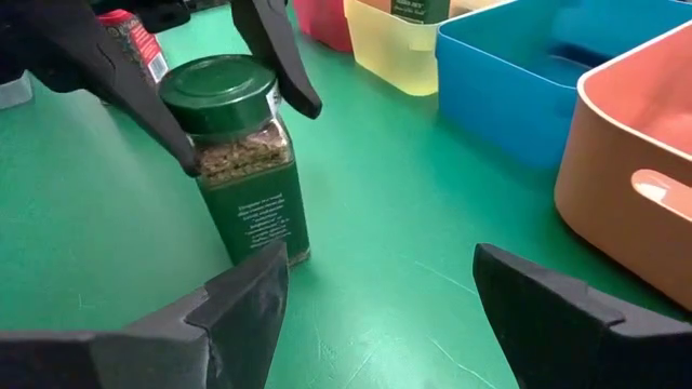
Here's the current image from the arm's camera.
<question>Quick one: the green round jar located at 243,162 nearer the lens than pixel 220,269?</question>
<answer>yes</answer>
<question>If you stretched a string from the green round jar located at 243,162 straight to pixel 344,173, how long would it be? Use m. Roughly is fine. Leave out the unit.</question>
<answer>0.12</answer>
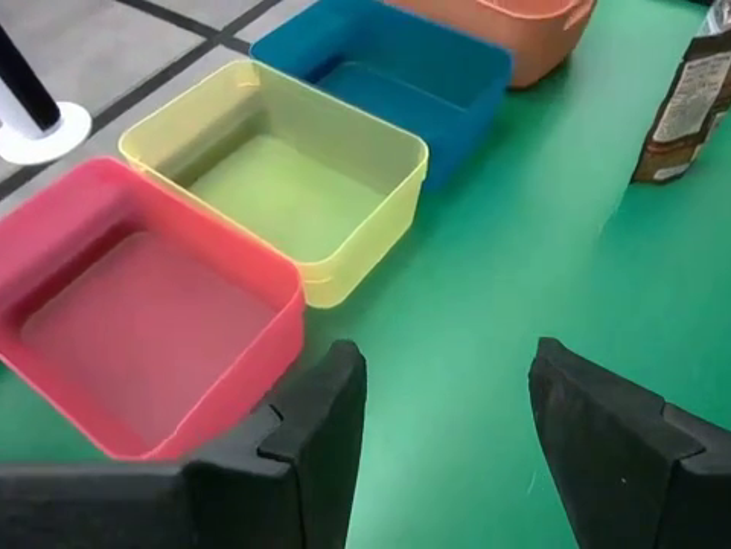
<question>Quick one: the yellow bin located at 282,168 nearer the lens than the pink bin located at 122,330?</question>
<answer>no</answer>
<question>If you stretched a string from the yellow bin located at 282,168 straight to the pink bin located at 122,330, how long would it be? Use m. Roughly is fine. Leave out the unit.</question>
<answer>0.17</answer>
